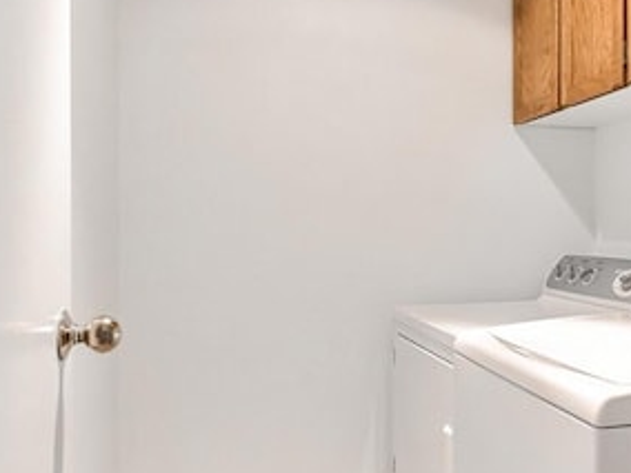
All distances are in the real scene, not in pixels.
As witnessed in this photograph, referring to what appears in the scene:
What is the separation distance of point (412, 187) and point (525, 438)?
1.37m

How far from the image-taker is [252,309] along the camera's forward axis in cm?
243

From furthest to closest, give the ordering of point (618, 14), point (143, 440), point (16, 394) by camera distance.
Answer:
point (143, 440)
point (618, 14)
point (16, 394)

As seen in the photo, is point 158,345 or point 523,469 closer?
point 523,469

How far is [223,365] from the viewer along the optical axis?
7.92 feet

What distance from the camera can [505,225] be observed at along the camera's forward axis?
8.15 feet

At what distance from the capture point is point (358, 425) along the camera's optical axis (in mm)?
2445

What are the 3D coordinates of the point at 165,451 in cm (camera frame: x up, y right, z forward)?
(-68, -45, 240)

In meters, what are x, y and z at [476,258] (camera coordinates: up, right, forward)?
(-0.08, 0.57, 2.47)

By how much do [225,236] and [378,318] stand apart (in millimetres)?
572

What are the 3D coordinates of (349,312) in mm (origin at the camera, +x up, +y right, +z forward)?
(-255, 126, 2442)

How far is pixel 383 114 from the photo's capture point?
2447 mm

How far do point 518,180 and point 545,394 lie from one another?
1487 millimetres

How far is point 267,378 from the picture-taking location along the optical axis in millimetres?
2425

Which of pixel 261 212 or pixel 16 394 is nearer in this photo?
pixel 16 394

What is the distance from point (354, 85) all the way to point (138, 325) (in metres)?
1.04

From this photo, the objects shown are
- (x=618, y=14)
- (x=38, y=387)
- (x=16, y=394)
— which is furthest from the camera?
(x=618, y=14)

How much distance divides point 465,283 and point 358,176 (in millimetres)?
528

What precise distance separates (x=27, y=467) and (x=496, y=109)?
76.3 inches

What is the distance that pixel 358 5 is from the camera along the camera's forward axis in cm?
244

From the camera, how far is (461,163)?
2.47 metres

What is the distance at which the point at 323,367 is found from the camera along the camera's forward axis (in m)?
2.44
